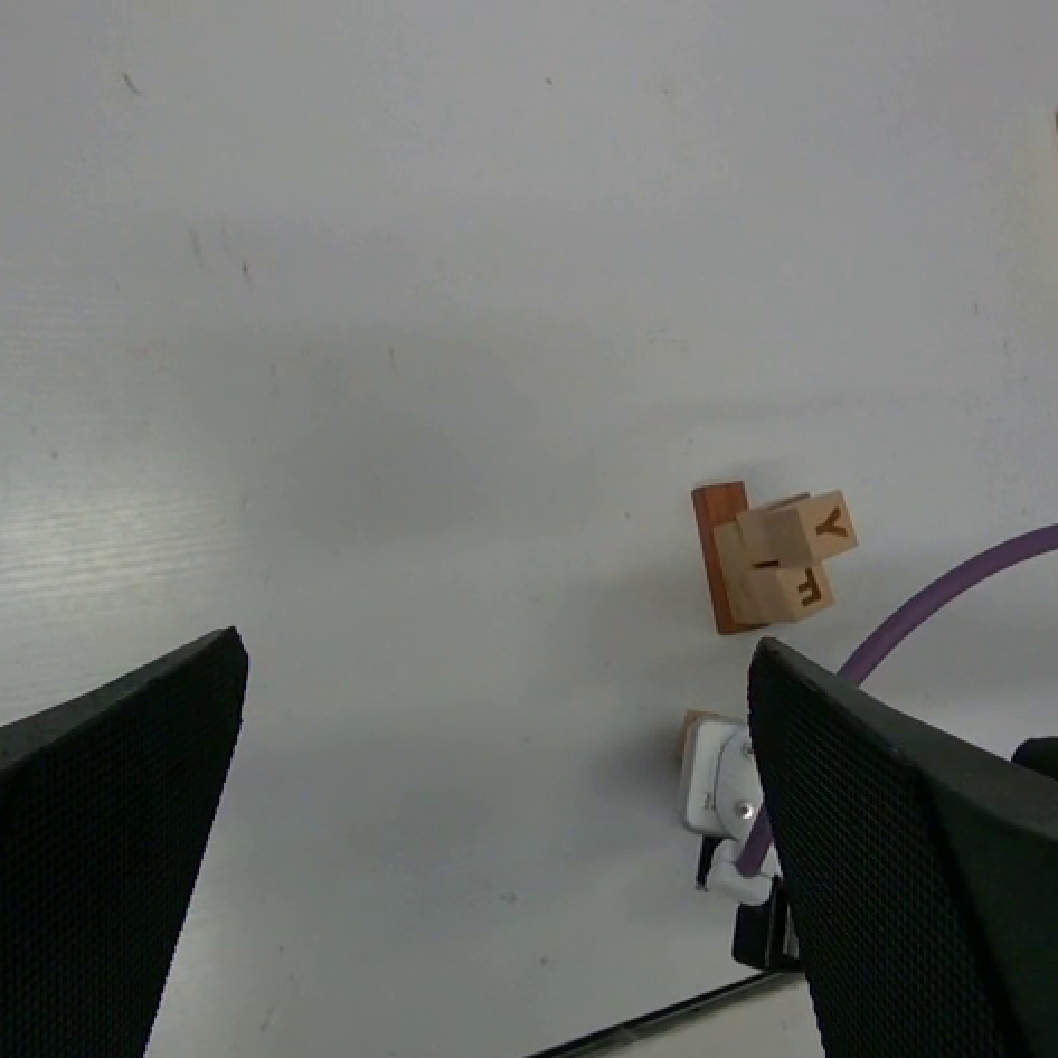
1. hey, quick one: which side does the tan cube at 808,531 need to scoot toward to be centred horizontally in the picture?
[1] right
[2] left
[2]
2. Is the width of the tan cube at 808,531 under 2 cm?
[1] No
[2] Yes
[1]
